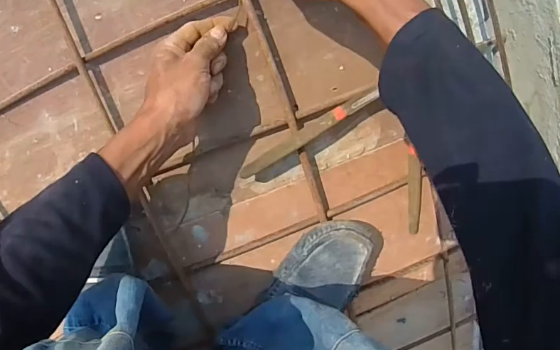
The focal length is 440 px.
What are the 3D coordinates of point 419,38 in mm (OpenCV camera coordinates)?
(101, -93, 286)

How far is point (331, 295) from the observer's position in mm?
517

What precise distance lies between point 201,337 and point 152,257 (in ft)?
0.466

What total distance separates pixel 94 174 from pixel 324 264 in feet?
0.945

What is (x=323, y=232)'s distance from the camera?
0.494m

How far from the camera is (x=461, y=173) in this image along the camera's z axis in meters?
0.269

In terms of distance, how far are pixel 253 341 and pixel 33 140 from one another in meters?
0.334

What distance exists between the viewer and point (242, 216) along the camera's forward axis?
51.1 cm

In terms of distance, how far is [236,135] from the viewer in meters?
0.472

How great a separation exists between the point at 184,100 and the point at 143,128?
0.137 feet

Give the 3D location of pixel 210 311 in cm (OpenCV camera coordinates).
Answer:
(-8.7, 17.9, 54.9)

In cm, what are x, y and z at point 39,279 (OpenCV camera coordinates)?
(-17.4, 8.0, 28.1)

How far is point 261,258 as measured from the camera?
21.35 inches

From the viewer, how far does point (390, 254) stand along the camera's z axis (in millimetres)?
580

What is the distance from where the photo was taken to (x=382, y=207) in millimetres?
556

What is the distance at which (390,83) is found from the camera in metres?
0.319
